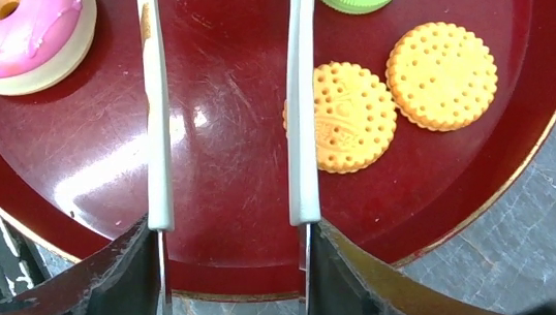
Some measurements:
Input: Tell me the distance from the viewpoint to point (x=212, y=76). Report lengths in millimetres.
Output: Approx. 203 mm
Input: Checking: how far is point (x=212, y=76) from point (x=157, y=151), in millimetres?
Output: Approx. 88 mm
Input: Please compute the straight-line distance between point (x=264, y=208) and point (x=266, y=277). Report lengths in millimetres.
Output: Approx. 31 mm
